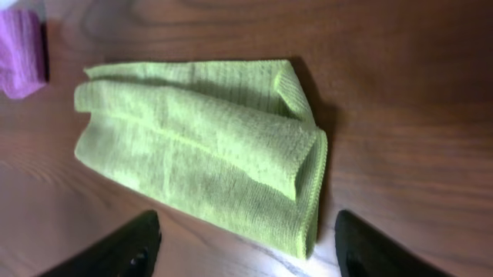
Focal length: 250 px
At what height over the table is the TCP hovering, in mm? 93
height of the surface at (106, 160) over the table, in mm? 20
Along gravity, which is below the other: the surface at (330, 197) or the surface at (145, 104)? surface at (330, 197)
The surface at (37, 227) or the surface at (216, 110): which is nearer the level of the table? surface at (37, 227)
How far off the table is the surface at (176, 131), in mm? 16
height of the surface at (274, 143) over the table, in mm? 32
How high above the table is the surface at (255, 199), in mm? 18
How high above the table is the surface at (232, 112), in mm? 28
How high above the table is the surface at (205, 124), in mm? 24
